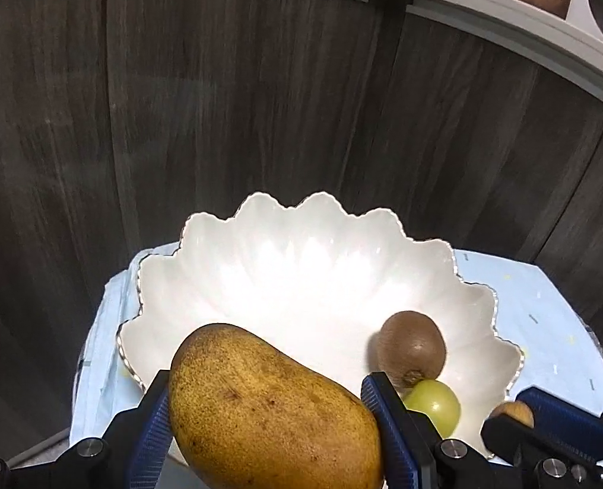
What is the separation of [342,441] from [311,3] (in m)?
0.497

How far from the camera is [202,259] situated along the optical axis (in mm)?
276

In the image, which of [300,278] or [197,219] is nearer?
[197,219]

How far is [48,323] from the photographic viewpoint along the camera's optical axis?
1.227ft

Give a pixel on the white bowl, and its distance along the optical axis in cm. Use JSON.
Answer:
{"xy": [311, 291], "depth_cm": 32.9}

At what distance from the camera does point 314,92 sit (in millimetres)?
518

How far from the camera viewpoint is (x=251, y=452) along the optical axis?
0.080 metres

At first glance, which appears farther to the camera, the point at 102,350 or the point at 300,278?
the point at 300,278

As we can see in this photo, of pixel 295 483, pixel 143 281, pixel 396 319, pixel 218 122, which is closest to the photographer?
pixel 295 483

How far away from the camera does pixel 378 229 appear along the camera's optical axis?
0.339 m

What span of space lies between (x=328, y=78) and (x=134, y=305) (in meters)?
0.432

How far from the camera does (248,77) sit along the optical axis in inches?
16.42

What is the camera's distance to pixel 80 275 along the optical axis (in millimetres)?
383

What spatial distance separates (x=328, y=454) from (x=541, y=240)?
0.536m

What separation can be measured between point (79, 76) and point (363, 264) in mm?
323

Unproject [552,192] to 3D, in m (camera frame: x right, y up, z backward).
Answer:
(0.365, 0.086, -0.435)

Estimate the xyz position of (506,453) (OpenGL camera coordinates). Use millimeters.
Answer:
(83, -78, -108)

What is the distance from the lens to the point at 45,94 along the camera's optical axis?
24.8 cm
